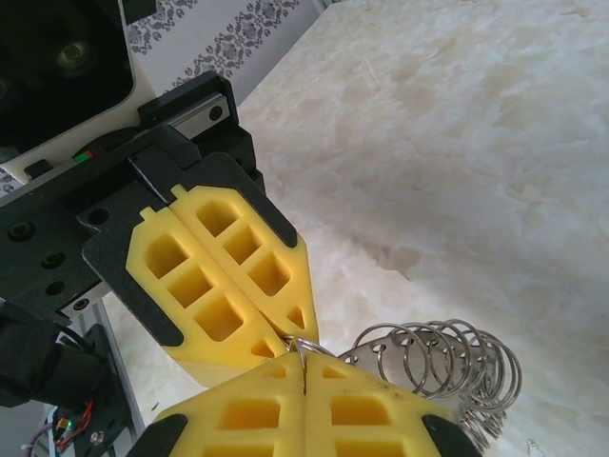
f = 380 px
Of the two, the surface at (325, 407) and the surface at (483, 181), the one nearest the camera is the surface at (325, 407).
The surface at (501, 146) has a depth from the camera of 329 mm.
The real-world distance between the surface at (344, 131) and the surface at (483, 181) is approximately 206 mm.
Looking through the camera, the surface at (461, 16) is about 480 mm away.
